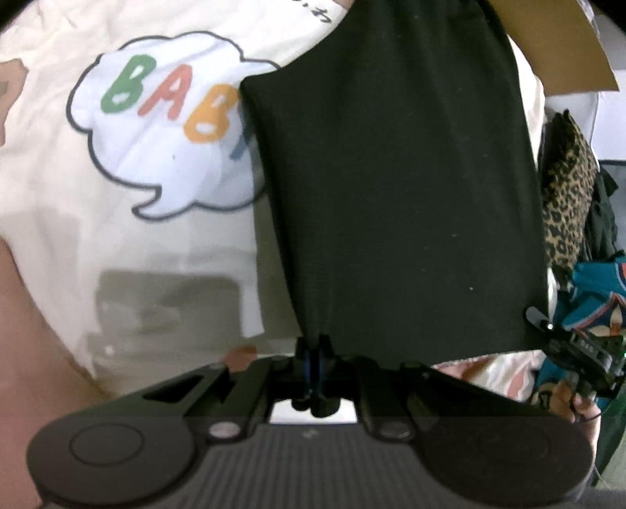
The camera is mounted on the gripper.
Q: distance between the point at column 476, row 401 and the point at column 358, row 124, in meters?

0.188 m

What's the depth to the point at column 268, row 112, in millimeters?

166 mm

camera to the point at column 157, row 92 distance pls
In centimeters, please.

15.0 cm

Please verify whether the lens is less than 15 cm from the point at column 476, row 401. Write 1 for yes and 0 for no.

1

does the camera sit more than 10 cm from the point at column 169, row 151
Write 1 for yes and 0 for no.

1

